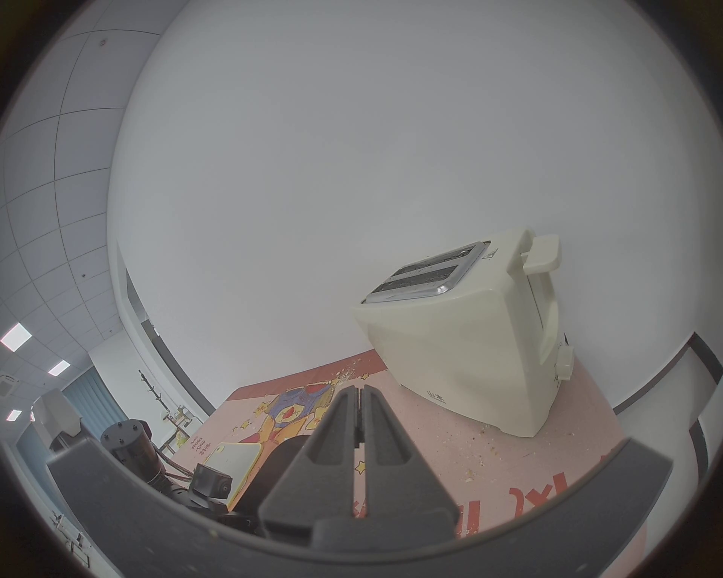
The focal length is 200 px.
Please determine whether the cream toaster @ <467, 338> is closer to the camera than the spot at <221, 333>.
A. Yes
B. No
A. Yes
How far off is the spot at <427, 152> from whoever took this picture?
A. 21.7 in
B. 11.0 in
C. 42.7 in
B. 11.0 in
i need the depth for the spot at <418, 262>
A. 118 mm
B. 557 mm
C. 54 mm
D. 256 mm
D. 256 mm
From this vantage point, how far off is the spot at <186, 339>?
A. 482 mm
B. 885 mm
B. 885 mm
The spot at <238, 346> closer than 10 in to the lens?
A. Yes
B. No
B. No
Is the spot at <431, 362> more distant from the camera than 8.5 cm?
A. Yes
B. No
A. Yes
